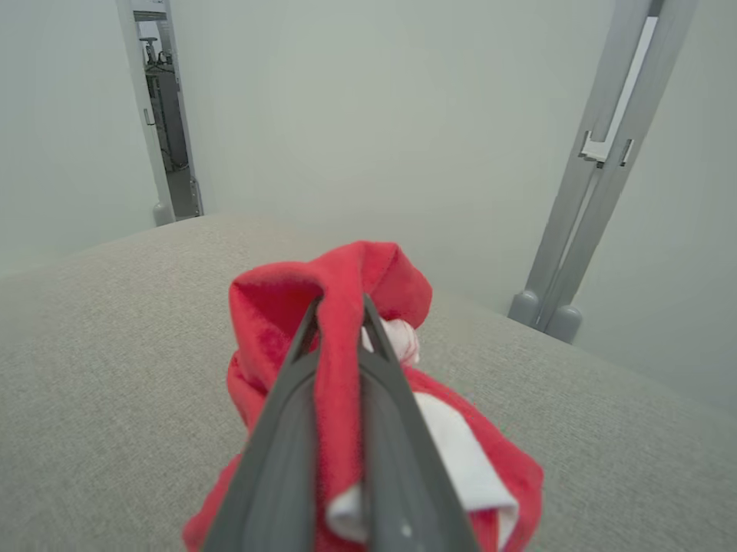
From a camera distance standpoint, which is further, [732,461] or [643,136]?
[643,136]

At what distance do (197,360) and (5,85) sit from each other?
696mm

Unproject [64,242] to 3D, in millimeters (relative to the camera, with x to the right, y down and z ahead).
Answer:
(-652, -72, 739)

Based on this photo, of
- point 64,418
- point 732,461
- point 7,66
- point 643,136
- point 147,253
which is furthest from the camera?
point 7,66

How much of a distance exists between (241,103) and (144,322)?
737 millimetres

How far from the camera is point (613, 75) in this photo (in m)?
0.50

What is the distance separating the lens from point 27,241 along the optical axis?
0.68 metres

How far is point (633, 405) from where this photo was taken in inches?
11.95

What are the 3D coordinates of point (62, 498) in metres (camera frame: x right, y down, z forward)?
(-0.175, 0.129, 0.194)

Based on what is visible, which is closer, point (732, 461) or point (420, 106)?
point (732, 461)

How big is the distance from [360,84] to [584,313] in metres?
0.55

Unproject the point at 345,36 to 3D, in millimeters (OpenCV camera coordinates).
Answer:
(-41, -433, 678)

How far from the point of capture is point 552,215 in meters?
0.61

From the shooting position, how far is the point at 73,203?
729 mm

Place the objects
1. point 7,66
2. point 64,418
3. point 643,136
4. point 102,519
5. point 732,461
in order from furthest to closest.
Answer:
point 7,66, point 643,136, point 732,461, point 64,418, point 102,519

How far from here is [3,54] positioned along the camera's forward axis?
1.813 feet

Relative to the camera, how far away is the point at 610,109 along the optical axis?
0.52 m

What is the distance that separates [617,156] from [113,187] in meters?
0.93

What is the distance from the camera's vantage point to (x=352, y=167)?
780mm

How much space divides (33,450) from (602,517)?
34.2 cm

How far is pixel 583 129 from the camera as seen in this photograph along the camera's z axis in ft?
1.78

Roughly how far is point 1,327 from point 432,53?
0.67 m

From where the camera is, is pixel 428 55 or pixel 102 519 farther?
pixel 428 55
